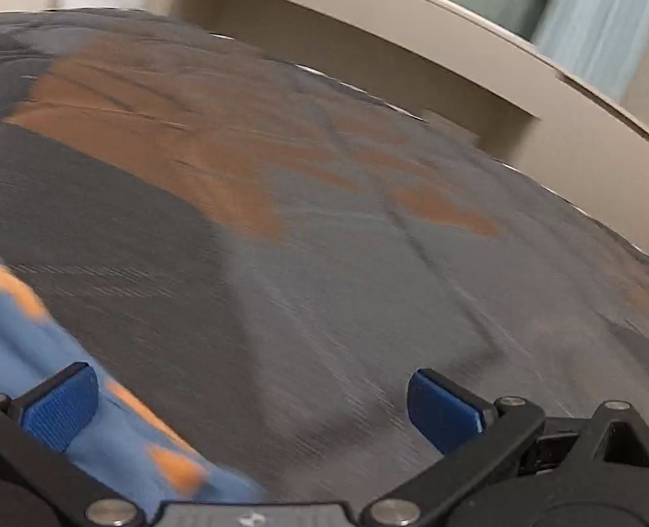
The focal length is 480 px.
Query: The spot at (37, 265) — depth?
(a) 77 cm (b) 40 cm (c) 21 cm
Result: (c) 21 cm
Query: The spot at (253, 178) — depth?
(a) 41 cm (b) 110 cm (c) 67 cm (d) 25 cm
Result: (a) 41 cm
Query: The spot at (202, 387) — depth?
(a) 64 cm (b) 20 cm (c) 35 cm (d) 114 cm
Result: (b) 20 cm
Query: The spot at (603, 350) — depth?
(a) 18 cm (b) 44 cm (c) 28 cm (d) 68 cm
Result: (b) 44 cm
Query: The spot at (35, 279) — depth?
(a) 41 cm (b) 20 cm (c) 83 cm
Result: (b) 20 cm
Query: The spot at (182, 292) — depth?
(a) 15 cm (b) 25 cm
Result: (b) 25 cm
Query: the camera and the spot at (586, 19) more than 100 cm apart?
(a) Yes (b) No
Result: (a) Yes
